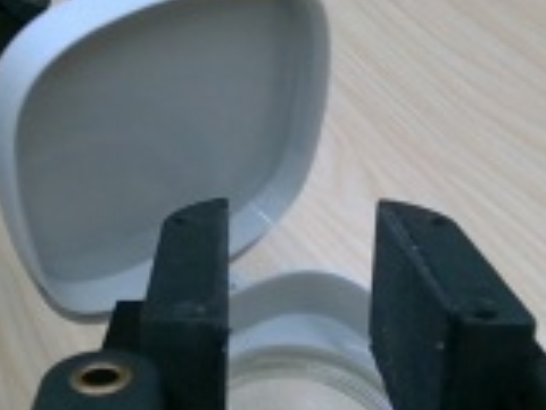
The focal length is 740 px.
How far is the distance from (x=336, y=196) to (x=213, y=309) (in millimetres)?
271

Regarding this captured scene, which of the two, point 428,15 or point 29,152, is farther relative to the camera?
point 428,15

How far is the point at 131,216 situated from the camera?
0.169 m

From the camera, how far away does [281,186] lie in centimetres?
18.8

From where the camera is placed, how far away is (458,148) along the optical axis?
379 millimetres

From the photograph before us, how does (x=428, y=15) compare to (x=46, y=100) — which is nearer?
(x=46, y=100)

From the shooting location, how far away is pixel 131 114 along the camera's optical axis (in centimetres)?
15.3

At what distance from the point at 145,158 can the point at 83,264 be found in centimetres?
2.9

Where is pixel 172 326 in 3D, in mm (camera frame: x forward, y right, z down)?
(76, -10, 12)

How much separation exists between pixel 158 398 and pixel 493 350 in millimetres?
34

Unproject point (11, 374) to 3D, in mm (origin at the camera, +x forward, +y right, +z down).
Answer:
(270, -97, 63)

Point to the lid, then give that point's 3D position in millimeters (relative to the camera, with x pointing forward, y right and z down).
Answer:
[172,134], at (162, -22, -15)

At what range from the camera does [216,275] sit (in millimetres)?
87

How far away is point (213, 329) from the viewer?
0.252ft

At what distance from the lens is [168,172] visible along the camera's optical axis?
0.553ft

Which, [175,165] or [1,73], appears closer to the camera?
[1,73]

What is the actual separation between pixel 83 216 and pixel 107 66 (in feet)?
0.117

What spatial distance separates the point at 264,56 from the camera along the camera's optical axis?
163 millimetres
